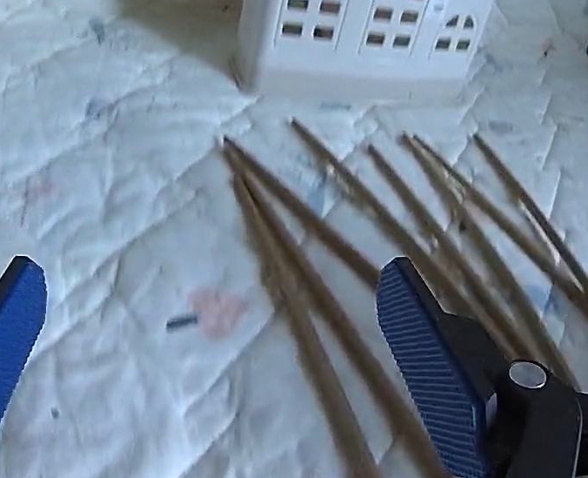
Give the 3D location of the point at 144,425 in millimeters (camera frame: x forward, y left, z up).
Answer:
(190, 53, -73)

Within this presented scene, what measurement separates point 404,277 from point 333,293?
0.15m

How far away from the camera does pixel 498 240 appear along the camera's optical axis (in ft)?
1.03

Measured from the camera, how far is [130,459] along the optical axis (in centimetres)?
18.0

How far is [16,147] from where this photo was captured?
27.4 centimetres

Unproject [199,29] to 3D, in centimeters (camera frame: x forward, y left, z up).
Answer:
(41.9, 7.7, 17.4)

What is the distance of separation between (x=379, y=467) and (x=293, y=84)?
0.866 ft

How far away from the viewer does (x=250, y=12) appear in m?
0.34

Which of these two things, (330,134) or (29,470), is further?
(330,134)

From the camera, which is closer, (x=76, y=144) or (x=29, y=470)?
(x=29, y=470)

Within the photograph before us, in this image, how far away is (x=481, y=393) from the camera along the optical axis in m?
0.08

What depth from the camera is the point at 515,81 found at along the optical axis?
491mm

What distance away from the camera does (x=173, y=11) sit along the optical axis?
427mm

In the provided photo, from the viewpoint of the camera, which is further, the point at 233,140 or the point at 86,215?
the point at 233,140

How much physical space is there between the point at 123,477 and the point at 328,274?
13.8cm

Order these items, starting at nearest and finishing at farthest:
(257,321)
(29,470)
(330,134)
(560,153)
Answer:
(29,470)
(257,321)
(330,134)
(560,153)

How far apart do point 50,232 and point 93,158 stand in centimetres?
6.1

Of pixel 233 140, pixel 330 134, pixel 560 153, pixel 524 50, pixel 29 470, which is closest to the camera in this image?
pixel 29 470

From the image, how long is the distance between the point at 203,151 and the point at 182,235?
69 mm

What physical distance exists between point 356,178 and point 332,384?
137mm

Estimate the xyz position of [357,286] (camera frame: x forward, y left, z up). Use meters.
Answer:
(0.265, -0.032, -0.024)

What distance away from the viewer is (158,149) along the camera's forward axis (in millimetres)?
303

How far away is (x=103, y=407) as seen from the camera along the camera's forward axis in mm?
190
